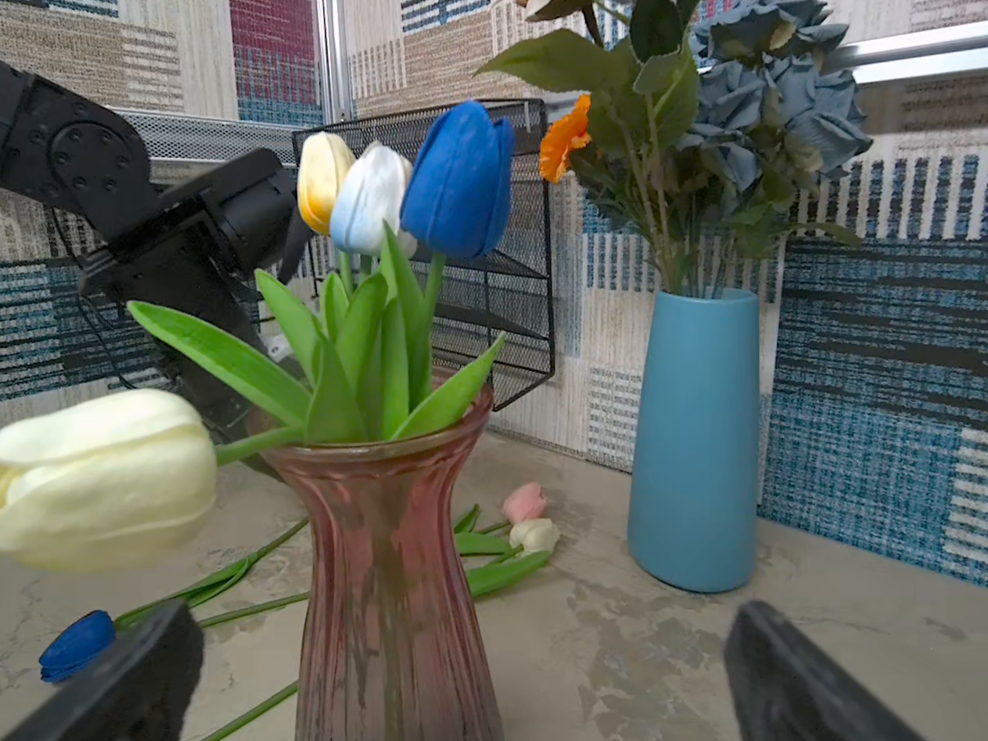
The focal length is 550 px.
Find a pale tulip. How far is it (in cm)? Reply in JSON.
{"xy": [327, 162], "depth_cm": 25.8}
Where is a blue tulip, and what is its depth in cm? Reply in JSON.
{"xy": [457, 196], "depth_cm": 16.9}
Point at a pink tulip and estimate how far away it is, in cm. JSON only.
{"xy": [529, 503], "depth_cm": 50.7}
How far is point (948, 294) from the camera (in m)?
0.452
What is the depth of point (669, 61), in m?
0.301
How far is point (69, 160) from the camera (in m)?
0.291
